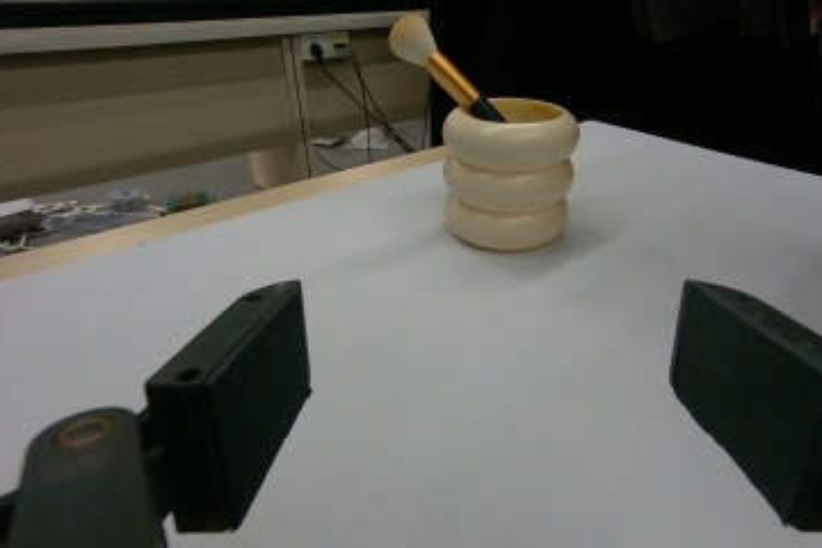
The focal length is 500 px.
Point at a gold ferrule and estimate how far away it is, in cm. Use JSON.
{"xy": [444, 71], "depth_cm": 37.3}
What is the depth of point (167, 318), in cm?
32.1
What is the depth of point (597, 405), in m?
0.263
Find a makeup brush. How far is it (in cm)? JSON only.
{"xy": [409, 39], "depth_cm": 36.1}
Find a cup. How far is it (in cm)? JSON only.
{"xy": [508, 167], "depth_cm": 35.6}
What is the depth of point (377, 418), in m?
0.253
